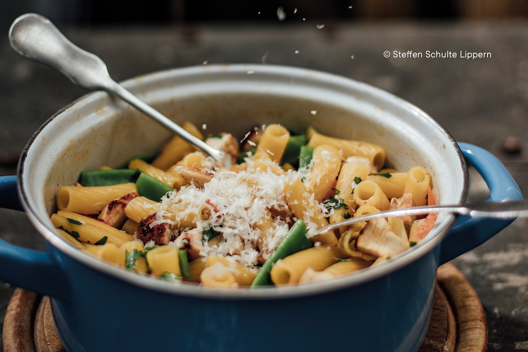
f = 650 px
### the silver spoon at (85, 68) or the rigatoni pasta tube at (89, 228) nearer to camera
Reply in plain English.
The rigatoni pasta tube, by the look of it.

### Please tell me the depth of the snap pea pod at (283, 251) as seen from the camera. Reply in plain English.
26 centimetres, roughly.

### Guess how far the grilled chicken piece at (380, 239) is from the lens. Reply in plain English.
Somewhere near 26 centimetres.

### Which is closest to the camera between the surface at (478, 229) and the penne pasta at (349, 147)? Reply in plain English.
The surface at (478, 229), I think.

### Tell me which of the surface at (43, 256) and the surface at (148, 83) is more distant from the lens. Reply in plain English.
The more distant is the surface at (148, 83).

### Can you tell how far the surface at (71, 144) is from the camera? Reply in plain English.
29 centimetres or so.

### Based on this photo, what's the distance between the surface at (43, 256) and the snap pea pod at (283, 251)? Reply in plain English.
Looks like 9 centimetres.

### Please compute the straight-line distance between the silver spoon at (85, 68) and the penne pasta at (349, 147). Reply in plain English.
It's about 14 centimetres.

